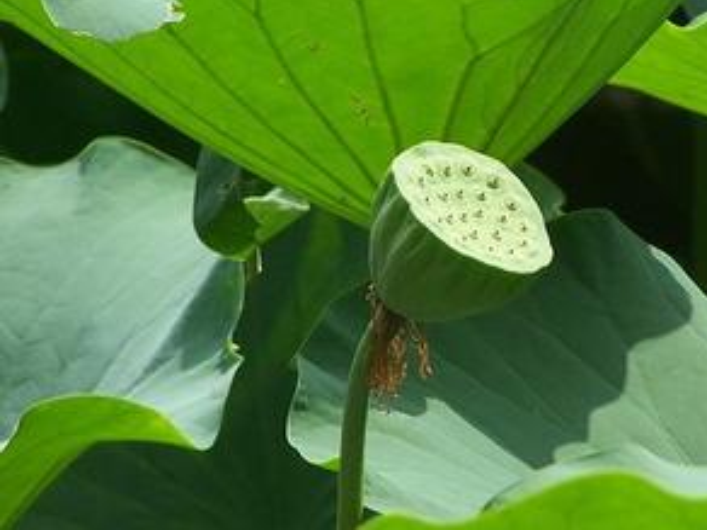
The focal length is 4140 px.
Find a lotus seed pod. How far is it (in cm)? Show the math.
Pixel: (453, 233)
Edges: (371, 269), (533, 199)
Size in the image = √((533 - 371)² + (269 - 199)²) = 176 px
Physical size ≈ 9.3 cm
Distance from the camera = focal length × physical size / size in the image = 4140 × 9.3 / 176 = 218.8 cm
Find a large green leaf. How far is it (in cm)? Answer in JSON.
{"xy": [647, 366], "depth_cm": 249.0}
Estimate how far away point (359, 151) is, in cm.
247.2
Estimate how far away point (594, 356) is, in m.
2.497
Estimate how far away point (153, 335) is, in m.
2.594
